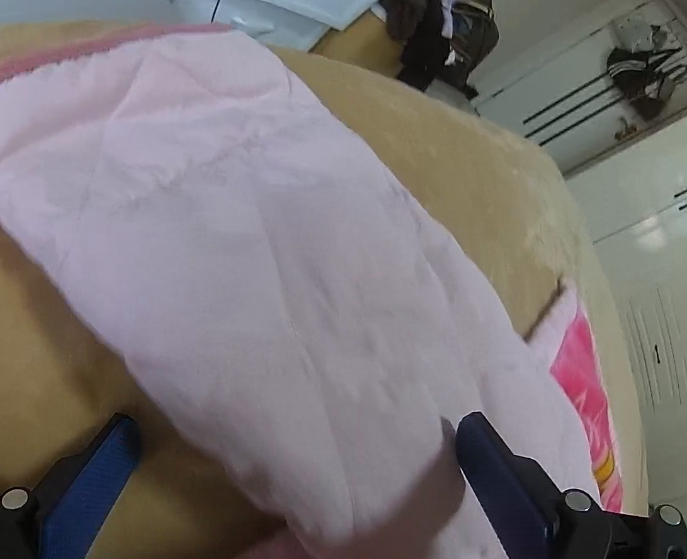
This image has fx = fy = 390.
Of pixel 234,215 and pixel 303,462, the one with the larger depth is pixel 234,215.
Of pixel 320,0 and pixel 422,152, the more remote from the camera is pixel 320,0.
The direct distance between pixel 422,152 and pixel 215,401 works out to 28 cm.
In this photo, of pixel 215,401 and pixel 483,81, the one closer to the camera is pixel 215,401.
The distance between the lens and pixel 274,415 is 10 cm.
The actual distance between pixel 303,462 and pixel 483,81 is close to 333 cm.
